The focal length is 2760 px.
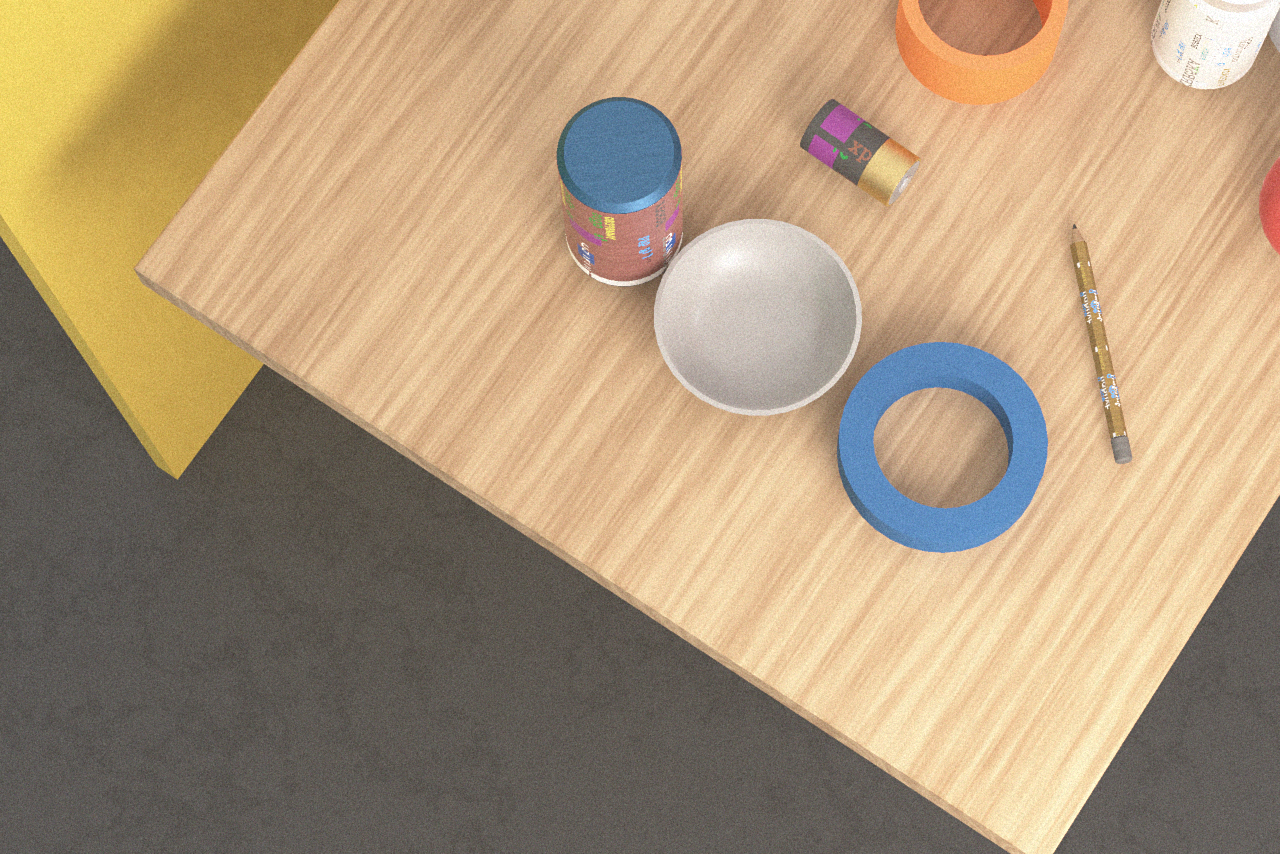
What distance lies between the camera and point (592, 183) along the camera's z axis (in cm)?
144.4

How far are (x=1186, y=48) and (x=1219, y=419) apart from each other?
208mm

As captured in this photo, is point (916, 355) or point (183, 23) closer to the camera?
point (916, 355)

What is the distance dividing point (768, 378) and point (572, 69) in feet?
0.719

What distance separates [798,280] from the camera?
1.548m

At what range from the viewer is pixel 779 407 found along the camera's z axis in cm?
150.9

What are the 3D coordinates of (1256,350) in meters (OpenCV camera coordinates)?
(0.343, -0.043, 1.539)

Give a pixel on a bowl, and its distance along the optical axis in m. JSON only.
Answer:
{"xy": [757, 317], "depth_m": 1.546}

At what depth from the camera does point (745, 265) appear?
5.086 ft

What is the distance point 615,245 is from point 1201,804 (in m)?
0.830

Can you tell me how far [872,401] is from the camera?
1.509m

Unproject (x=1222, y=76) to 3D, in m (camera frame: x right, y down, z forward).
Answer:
(0.329, -0.198, 1.562)

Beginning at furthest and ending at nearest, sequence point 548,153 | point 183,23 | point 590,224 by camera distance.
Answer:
point 183,23
point 548,153
point 590,224

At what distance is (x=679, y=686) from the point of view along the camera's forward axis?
6.941ft

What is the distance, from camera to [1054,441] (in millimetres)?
1526

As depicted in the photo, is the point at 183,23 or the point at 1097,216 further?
the point at 183,23

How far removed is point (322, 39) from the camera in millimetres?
1604

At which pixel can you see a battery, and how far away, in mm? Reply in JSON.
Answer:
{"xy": [860, 152], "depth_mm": 1543}

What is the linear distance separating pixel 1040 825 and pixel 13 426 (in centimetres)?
103.2
